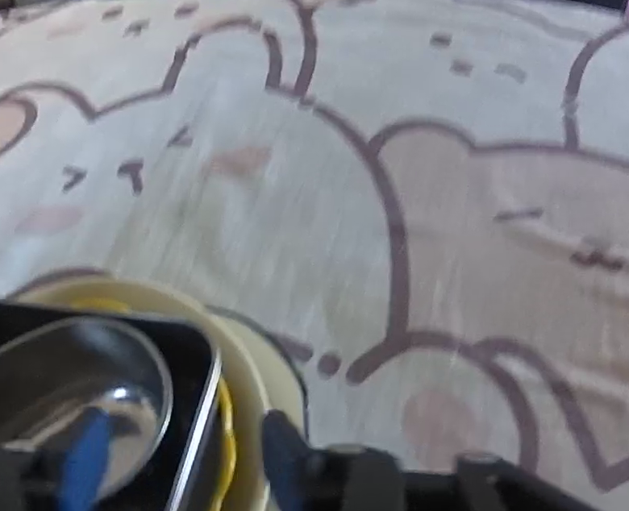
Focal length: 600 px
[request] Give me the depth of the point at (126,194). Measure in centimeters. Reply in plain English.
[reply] From the lens, the point at (126,194) is about 41.6 cm away.
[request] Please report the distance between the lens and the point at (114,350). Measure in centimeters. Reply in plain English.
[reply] The point at (114,350) appears at a camera distance of 22.9 cm.
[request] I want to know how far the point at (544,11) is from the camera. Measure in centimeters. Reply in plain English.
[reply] The camera sees the point at (544,11) at a depth of 55.7 cm.
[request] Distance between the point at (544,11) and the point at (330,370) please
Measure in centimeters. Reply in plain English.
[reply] The segment joining the point at (544,11) and the point at (330,370) has a length of 45.8 cm.
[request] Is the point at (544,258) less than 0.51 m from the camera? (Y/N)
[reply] Y.
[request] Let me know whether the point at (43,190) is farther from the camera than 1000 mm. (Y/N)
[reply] N.
